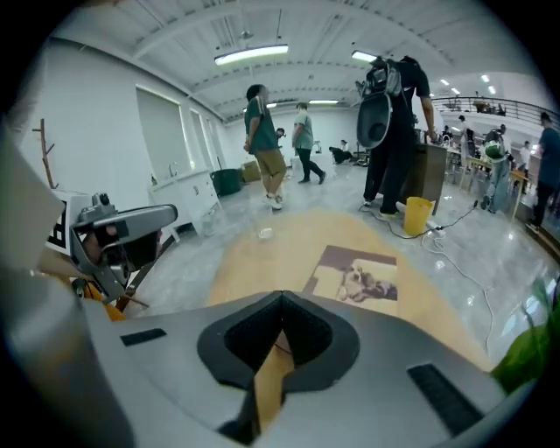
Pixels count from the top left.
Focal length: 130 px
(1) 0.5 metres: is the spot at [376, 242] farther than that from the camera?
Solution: no
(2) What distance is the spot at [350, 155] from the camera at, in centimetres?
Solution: approx. 497.8 centimetres
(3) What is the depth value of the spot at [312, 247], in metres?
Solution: approx. 0.369 metres
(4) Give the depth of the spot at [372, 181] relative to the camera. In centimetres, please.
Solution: approx. 125.7 centimetres
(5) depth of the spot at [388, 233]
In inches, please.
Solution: approx. 39.2 inches
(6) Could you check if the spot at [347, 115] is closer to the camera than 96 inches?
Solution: no
